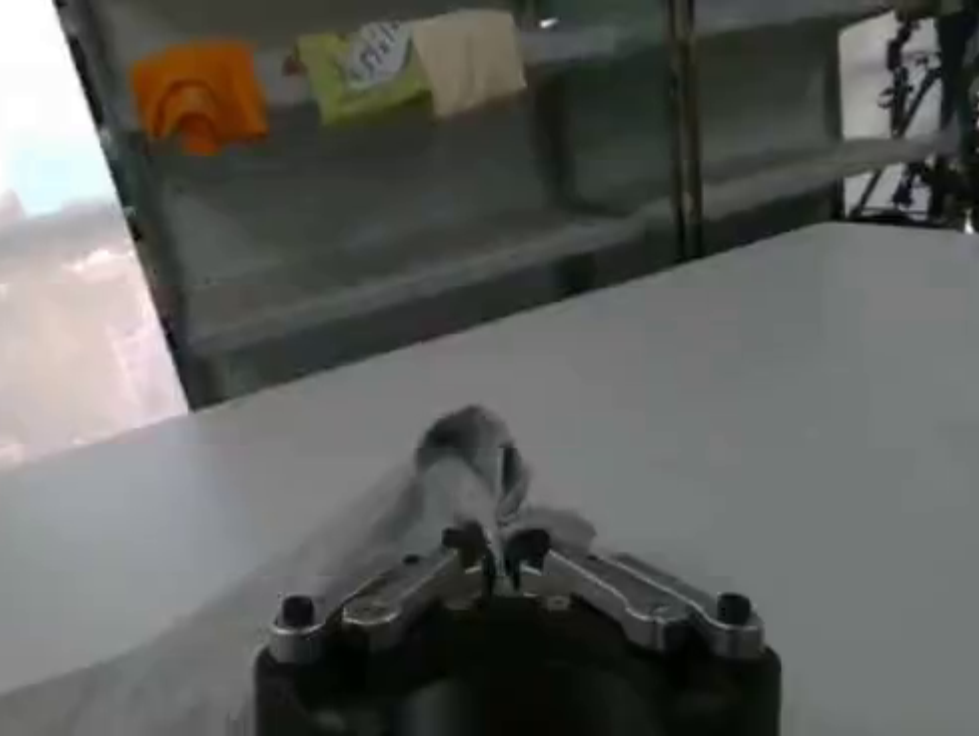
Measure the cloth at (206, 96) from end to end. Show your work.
Real size: about 18.0 cm
Opposite edges: (141, 114), (259, 82)
Size in the image = sqrt((259 - 141)^2 + (114 - 82)^2) = 122 px
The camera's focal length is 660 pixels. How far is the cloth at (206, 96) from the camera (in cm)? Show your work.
Distance = focal length * real size / size in the image = 660 * 18.0 / 122 = 97.4 cm
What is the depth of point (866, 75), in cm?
197.3
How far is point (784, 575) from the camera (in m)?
0.288
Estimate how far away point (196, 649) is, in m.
0.295
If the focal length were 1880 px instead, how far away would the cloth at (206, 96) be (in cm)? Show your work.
Distance = focal length * real size / size in the image = 1880 * 18.0 / 122 = 277.4 cm
